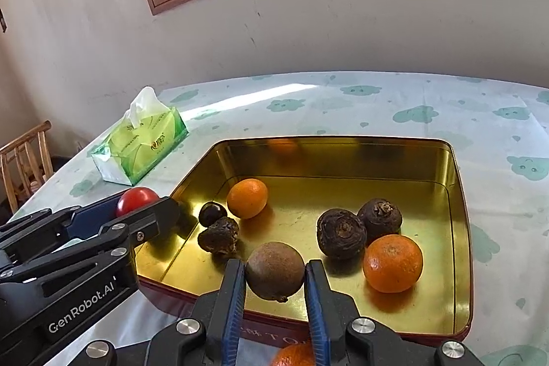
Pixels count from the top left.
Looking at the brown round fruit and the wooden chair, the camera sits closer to the brown round fruit.
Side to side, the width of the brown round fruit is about 0.9 inches.
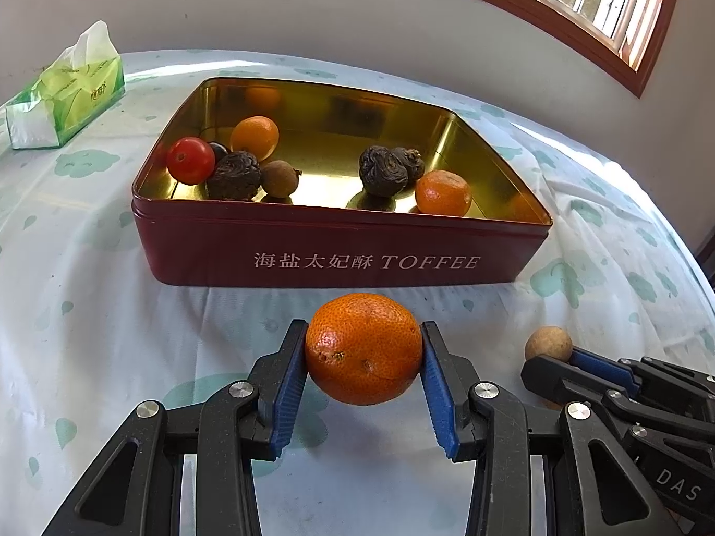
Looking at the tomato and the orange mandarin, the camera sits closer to the orange mandarin.
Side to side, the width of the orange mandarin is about 1.6 inches.
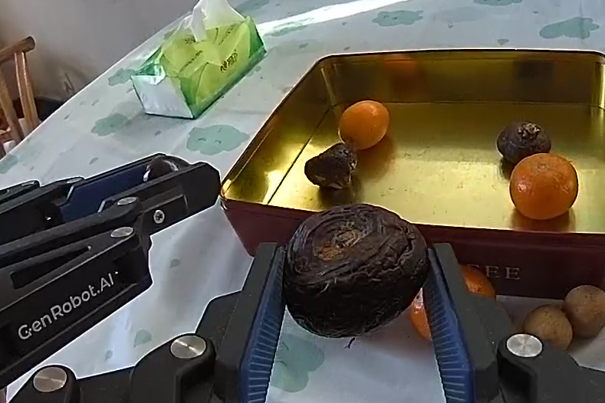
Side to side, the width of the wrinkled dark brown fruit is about 1.4 inches.
